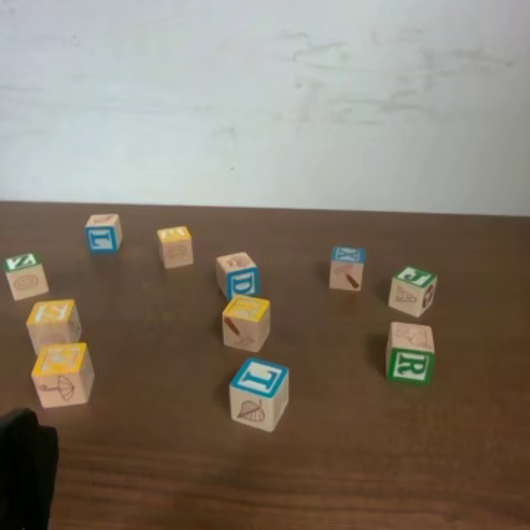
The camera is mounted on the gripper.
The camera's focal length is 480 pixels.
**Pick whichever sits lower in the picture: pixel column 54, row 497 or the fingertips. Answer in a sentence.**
In the picture, pixel column 54, row 497 appears lower than the fingertips.

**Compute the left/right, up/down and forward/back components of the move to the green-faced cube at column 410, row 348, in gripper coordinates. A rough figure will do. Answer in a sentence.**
You'd move 9 cm to the right, 12 cm down and 21 cm forward.

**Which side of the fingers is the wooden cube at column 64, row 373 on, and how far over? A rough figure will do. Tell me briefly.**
Close to 14 cm to the left.

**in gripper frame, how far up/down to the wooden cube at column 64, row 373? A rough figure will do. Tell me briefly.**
It's 13 cm down in the gripper's frame.

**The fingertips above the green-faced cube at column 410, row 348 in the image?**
No.

